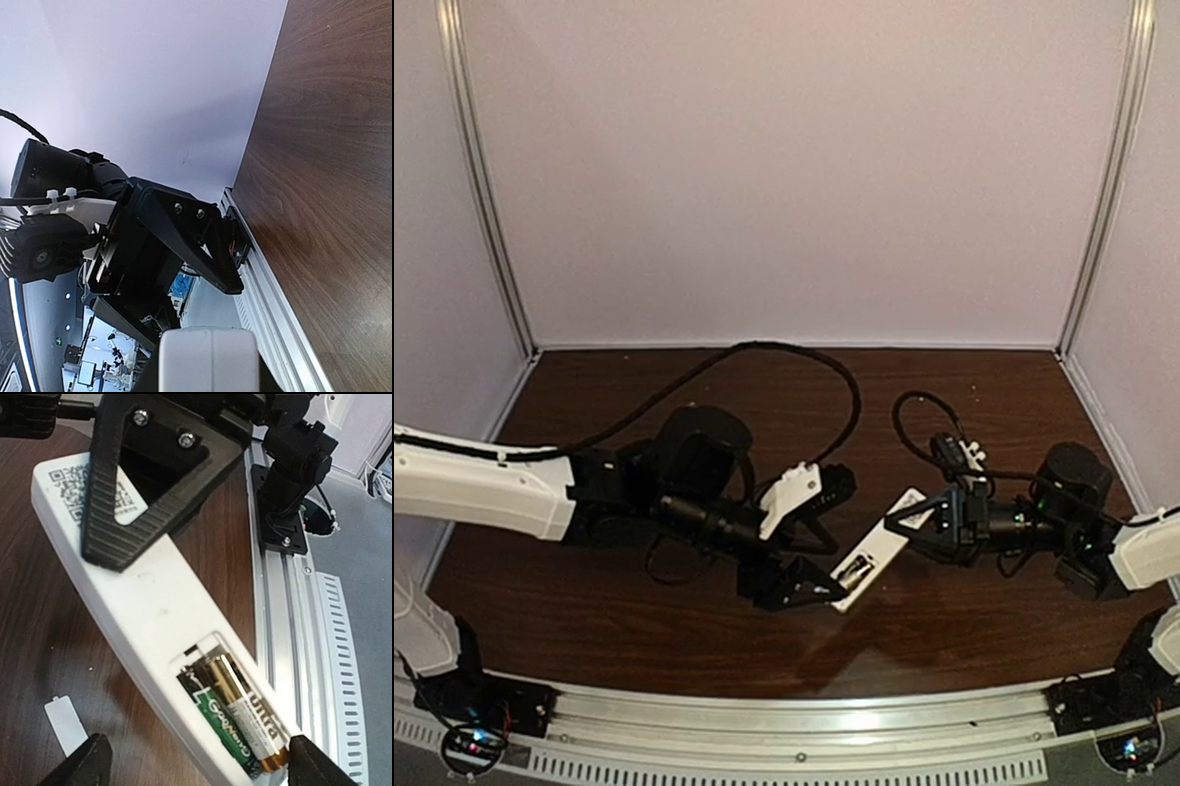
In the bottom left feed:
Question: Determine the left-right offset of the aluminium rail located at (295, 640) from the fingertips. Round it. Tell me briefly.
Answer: It's 0.11 m right.

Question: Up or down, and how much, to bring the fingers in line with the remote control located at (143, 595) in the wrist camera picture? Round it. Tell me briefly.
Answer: Should be 0.05 m up.

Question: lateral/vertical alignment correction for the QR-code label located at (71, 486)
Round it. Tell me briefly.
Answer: Move the gripper 0.05 m left and 0.08 m up.

